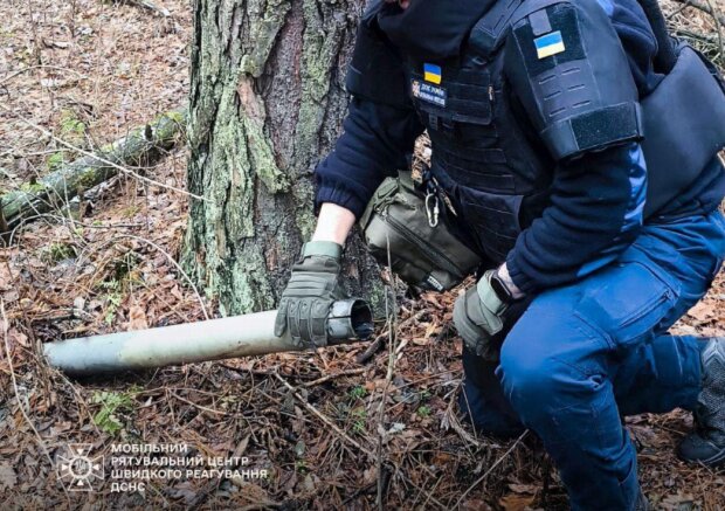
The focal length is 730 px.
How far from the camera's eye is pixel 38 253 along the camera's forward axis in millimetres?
3766

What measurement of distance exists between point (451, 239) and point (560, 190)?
60 cm

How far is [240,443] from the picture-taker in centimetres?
281

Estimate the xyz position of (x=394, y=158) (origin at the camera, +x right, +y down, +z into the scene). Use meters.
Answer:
(0.12, -0.36, 2.70)

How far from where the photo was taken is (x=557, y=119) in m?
1.95

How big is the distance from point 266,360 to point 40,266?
1.38 meters

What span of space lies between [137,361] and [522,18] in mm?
1971

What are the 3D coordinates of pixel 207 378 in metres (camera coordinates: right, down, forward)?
(-0.65, 0.52, 3.08)

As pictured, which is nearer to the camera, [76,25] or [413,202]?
[413,202]

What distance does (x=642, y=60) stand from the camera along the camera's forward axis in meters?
2.09

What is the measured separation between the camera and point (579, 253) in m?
2.11

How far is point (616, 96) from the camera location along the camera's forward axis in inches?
76.0

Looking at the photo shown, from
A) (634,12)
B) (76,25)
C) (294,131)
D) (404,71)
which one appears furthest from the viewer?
(76,25)

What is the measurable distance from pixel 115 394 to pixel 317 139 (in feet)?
4.42

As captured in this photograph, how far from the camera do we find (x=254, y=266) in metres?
3.25

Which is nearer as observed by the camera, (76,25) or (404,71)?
(404,71)

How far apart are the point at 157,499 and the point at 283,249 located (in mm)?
1145

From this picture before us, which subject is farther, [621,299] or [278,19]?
[278,19]

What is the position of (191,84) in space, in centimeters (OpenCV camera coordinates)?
(-77, -77, 328)

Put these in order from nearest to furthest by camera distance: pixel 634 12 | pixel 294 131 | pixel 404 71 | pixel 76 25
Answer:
pixel 634 12 < pixel 404 71 < pixel 294 131 < pixel 76 25

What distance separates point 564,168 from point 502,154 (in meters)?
0.21

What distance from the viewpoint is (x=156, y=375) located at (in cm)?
311

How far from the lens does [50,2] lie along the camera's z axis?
723 centimetres
